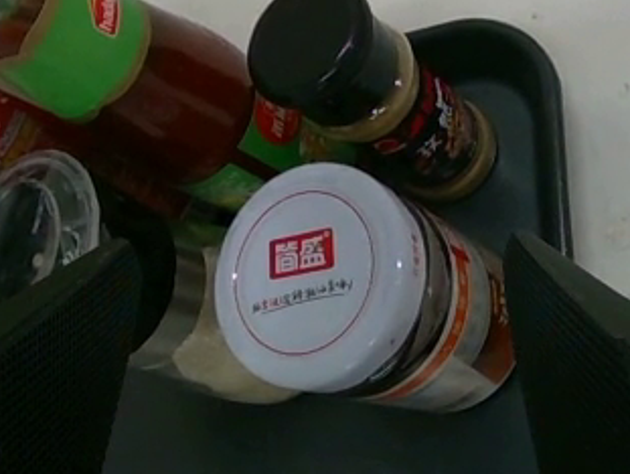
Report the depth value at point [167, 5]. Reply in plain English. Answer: It's 42.5cm away.
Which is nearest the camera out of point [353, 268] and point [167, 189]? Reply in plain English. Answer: Point [353, 268] is closer.
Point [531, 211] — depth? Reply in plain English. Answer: Looks like 28.6cm.
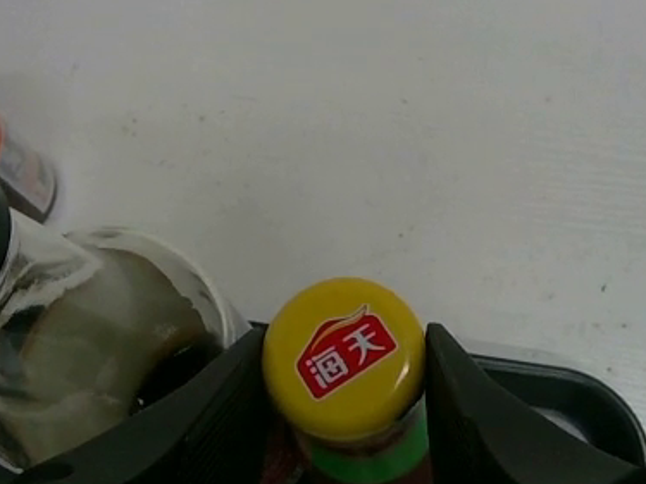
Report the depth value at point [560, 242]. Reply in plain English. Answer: It's 33.5cm away.
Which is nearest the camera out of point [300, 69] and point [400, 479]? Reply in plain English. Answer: Point [400, 479] is closer.
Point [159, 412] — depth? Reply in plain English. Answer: Looks like 9.8cm.
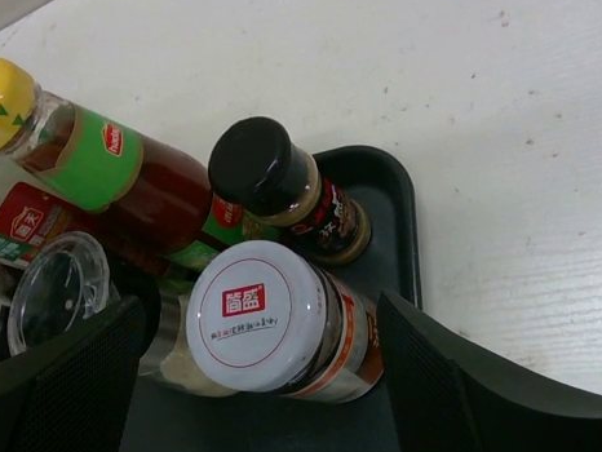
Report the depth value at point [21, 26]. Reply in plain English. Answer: It's 61.8cm away.
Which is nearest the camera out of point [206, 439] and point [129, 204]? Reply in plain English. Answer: Point [129, 204] is closer.
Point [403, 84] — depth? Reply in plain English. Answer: Looks like 32.2cm.
